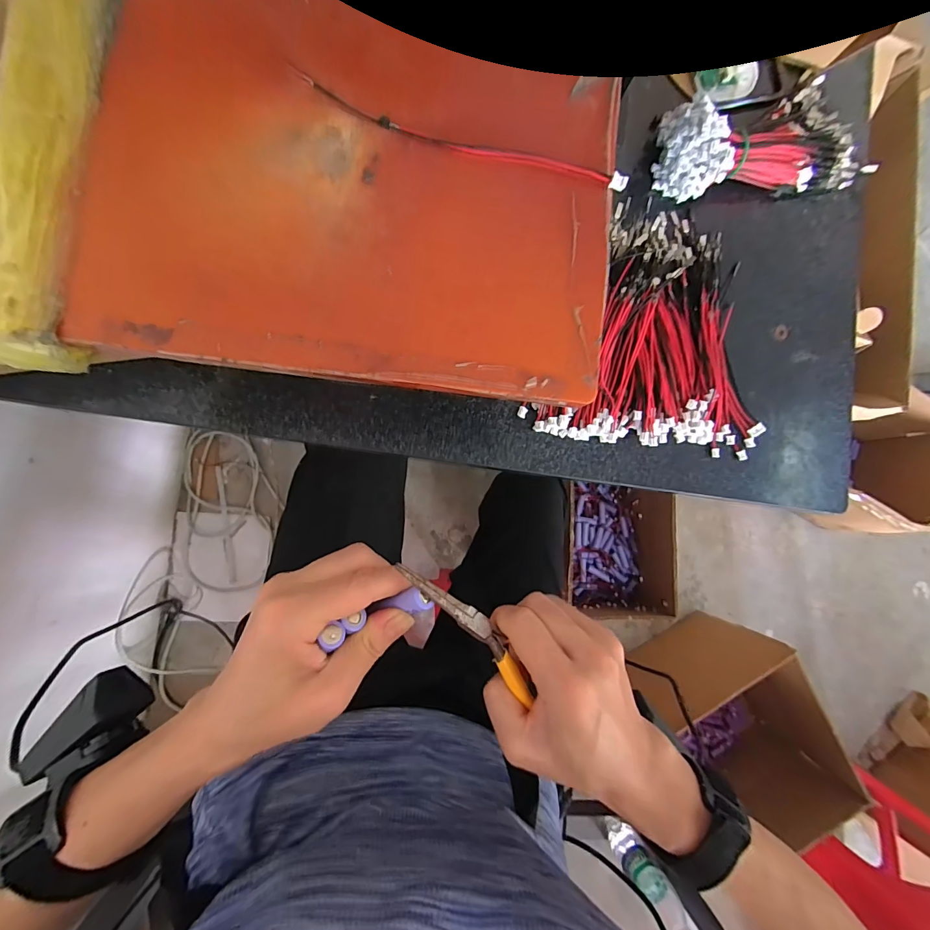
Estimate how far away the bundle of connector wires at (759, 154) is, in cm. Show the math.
Opposite edges: (650, 186), (877, 166)
True size ≈ 17.1 cm
Size in the image = √((877 − 650)² + (186 − 166)²) = 228 px
Focal length ≈ 410 px
Distance = focal length × true size ÷ size in the image = 410 × 17.1 ÷ 228 = 30.8 cm
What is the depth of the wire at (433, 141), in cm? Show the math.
Opposite edges: (311, 87), (621, 188)
True size ≈ 14.4 cm
Size in the image = √((621 − 311)² + (188 − 87)²) = 326 px
Distance = focal length × true size ÷ size in the image = 410 × 14.4 ÷ 326 = 18.1 cm
